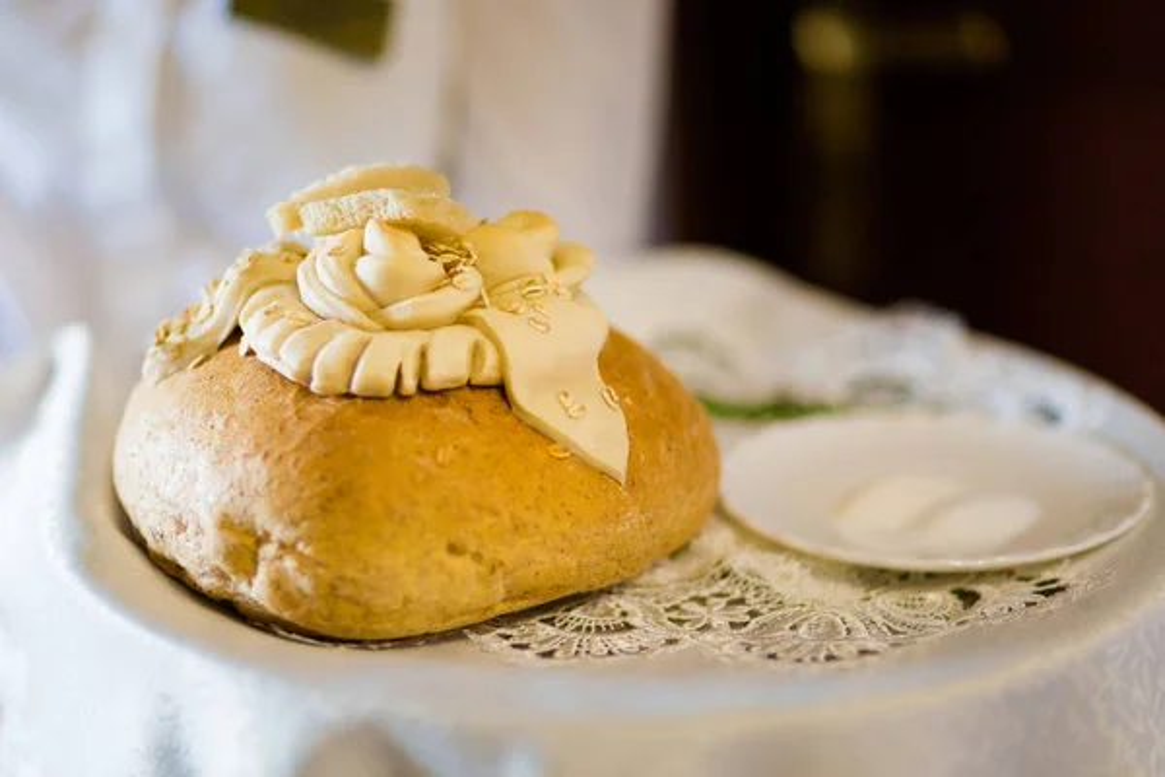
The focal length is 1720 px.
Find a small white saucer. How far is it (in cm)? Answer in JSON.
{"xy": [932, 490], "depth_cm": 61.2}
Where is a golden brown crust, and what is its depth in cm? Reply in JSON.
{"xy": [400, 496], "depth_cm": 47.9}
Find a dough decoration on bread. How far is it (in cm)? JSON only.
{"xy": [414, 305], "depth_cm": 49.6}
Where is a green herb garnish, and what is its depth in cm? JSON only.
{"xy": [762, 410], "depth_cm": 71.5}
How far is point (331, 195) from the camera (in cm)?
53.2
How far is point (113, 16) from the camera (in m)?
0.779
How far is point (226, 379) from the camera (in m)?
0.511
